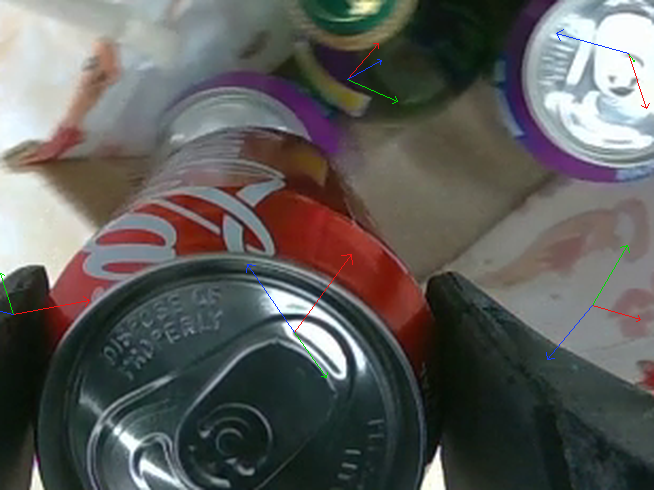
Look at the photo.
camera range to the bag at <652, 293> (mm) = 270
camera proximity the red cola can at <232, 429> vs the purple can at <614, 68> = red cola can
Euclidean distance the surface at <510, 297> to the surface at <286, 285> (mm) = 206
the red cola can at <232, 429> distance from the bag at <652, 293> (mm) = 193
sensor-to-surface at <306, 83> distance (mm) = 270
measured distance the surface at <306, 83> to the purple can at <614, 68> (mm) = 93
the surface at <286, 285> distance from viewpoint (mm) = 113
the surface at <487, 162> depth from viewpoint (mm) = 361
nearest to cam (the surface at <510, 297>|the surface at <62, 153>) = surface at <62, 153>
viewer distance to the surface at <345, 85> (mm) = 247
